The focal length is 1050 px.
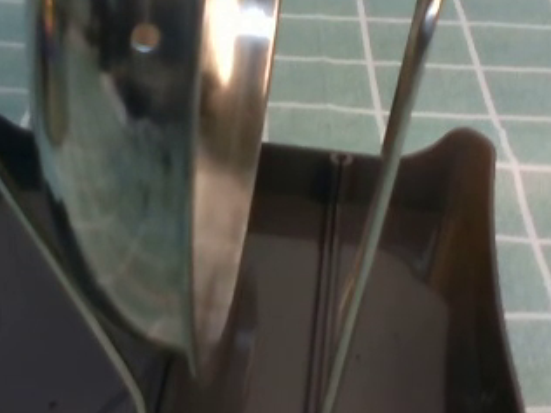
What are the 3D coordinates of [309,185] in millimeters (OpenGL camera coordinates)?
(14, 8, -427)

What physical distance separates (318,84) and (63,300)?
0.630 ft

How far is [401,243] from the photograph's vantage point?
1.351ft

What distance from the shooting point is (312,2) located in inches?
22.47

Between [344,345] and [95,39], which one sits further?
[344,345]

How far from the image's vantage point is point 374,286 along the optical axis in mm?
394

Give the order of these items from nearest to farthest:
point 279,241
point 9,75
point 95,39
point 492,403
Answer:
point 95,39
point 492,403
point 279,241
point 9,75

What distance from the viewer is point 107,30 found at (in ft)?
0.65

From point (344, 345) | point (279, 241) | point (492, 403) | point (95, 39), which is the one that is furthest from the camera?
point (279, 241)

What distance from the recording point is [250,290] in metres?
0.39

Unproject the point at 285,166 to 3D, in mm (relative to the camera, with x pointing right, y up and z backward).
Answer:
(4, 16, -425)

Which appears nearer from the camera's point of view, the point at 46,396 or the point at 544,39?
the point at 46,396

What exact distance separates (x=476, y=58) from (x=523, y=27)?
1.88 inches

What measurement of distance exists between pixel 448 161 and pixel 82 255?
20.6 centimetres

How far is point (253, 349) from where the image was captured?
36.2cm

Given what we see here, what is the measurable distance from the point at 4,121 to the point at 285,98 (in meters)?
0.14

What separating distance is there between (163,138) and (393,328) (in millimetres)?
191

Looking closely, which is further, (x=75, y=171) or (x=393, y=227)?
(x=393, y=227)

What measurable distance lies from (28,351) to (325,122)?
0.19 metres

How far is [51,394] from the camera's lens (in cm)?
33.6

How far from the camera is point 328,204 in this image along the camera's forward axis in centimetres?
42.5

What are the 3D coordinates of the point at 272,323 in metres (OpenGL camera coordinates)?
(-0.001, -0.041, -0.373)

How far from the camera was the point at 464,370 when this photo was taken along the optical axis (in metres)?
0.36
